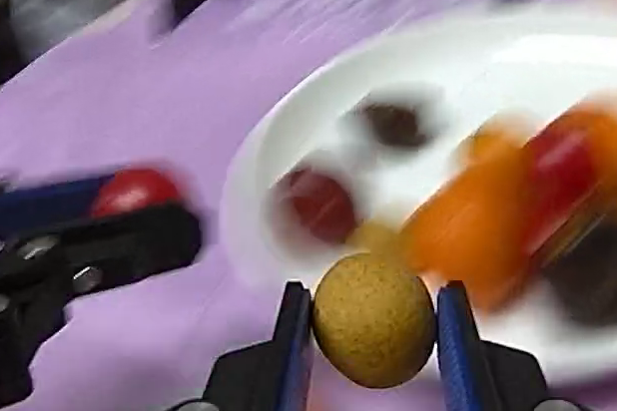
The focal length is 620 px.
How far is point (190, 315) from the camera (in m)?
0.250
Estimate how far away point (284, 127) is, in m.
0.312
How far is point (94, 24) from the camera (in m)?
0.611
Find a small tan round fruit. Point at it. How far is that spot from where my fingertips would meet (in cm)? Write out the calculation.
Where the fingertips would meet: at (384, 314), depth ≈ 12.9 cm
Small tan round fruit: at (372, 330), depth ≈ 11.6 cm
Forward = object depth − fingertip depth = 11.6 − 12.9 = -1.3 cm
Right of the fingertips ≈ -0.2 cm
Down from the fingertips ≈ 0.0 cm
Distance = √(forward² + right² + down²) = √((-1.3)² + (-0.2)² + 0.0²) = 1.3 cm
